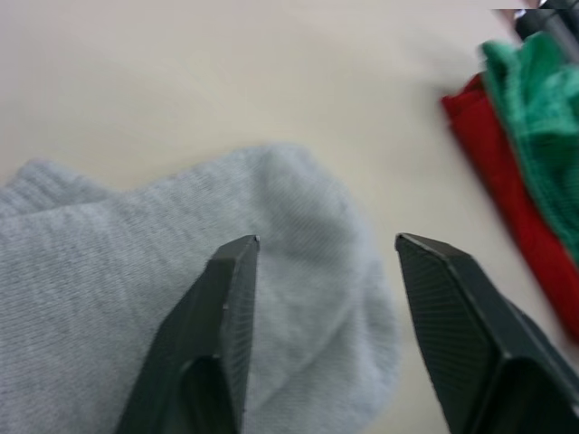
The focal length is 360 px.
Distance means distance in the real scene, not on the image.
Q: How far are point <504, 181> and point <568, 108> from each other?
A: 8.1 cm.
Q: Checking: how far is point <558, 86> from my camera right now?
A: 25.8 cm.
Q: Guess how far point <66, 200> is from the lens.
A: 9.4 cm.
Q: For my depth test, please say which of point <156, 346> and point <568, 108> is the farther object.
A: Point <568, 108>.
